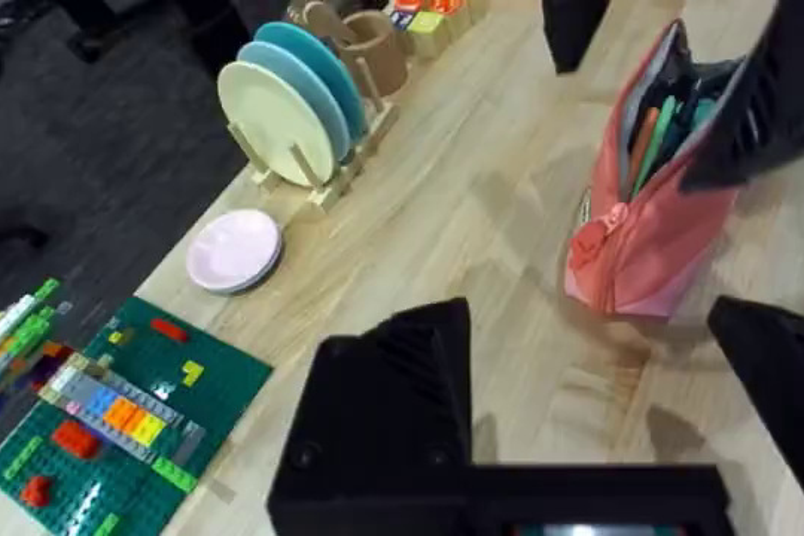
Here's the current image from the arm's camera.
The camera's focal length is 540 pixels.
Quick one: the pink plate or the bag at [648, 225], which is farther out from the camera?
The pink plate.

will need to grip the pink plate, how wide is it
0.080 metres.

